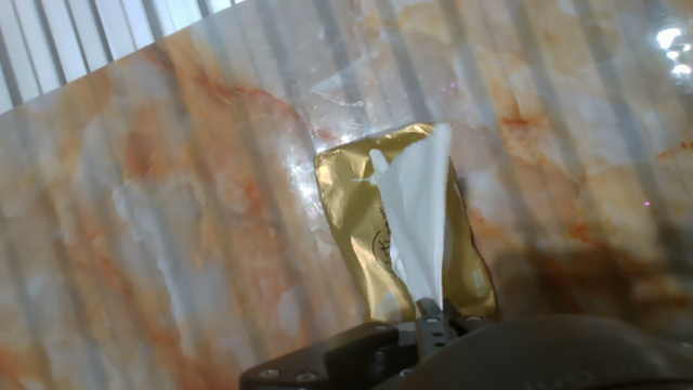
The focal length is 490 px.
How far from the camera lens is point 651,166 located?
355mm

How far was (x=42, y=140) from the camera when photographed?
16.31 inches

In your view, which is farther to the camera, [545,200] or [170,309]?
[170,309]

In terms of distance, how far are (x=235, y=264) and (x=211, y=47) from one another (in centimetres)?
17.6

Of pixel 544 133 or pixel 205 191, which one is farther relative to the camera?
pixel 205 191

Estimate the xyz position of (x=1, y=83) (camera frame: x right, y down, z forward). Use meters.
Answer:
(-0.303, -0.097, 0.421)

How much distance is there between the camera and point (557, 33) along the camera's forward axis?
36.4cm

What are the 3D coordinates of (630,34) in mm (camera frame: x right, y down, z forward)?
(201, -118, 357)

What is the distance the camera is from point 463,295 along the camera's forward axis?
1.045 feet

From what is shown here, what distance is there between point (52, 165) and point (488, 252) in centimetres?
36.4

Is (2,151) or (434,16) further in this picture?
(2,151)

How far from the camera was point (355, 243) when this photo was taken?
0.32m

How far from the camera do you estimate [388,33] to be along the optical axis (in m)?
0.38

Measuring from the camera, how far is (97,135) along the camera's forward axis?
0.41 m

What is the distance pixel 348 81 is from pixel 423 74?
5.9 centimetres

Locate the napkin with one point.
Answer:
(417,211)

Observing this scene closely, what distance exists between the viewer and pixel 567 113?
1.187ft

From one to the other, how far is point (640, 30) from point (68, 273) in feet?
1.59
